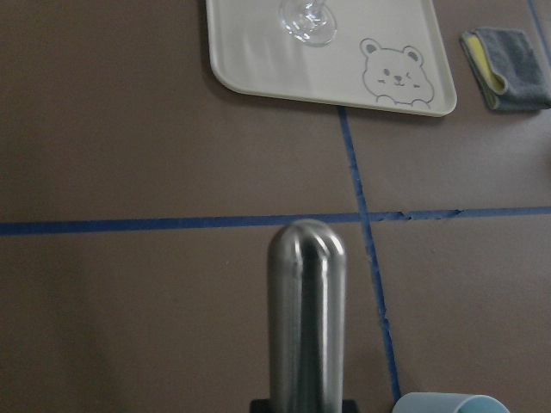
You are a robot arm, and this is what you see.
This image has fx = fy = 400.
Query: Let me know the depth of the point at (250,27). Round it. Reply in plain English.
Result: The z-distance from the camera to the point at (250,27) is 0.45m.
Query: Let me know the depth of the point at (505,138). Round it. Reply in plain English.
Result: The z-distance from the camera to the point at (505,138) is 0.55m.
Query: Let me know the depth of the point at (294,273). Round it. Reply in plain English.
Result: The z-distance from the camera to the point at (294,273) is 0.15m.
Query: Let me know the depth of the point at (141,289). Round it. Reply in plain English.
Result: The z-distance from the camera to the point at (141,289) is 0.33m.
